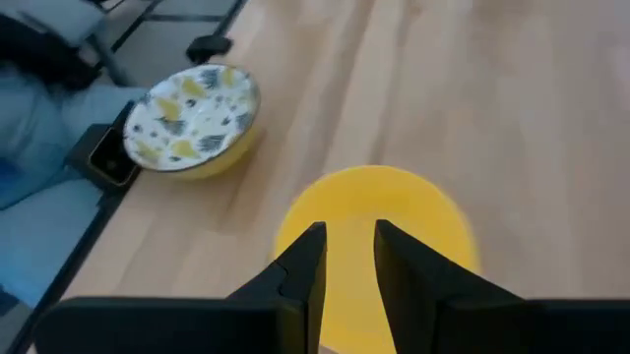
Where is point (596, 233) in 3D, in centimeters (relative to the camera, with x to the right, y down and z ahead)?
(19.1, 3.7, 21.5)

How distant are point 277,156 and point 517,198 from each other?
0.199 metres

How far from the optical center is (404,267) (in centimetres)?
7.7

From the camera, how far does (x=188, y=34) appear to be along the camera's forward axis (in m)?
1.944

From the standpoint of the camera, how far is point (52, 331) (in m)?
0.036

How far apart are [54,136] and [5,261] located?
247 millimetres

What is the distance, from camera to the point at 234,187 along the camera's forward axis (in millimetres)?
287

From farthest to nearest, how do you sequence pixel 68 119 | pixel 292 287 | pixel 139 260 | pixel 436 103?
pixel 68 119 > pixel 436 103 > pixel 139 260 > pixel 292 287

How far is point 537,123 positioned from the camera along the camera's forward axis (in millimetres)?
267

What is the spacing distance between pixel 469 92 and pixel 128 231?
0.336 m

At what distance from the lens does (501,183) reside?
246 millimetres

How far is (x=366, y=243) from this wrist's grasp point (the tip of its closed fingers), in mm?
133

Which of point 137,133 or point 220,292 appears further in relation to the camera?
point 137,133

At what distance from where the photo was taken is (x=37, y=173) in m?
0.616

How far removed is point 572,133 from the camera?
0.257 meters

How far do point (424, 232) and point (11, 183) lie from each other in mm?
755

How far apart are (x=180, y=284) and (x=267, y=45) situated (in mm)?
286

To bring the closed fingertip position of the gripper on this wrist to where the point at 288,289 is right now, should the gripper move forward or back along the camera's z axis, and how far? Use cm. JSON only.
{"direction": "back", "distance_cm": 4.8}

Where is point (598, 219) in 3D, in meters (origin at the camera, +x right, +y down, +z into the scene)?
(0.196, 0.028, 0.220)

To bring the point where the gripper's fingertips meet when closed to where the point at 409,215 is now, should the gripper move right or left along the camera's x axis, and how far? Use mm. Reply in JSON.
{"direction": "right", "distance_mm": 56}

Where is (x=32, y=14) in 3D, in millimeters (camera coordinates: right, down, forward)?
(-577, -336, 644)

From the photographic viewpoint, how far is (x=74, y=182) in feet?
2.120

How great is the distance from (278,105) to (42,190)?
23.75 inches

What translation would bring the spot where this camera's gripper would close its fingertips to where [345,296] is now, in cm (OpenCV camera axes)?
(0.9, 6.1, 10.8)

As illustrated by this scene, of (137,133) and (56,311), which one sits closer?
(56,311)

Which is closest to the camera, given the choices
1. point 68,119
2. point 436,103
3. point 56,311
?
point 56,311

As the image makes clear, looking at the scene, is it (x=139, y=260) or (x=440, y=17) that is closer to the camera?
(x=139, y=260)
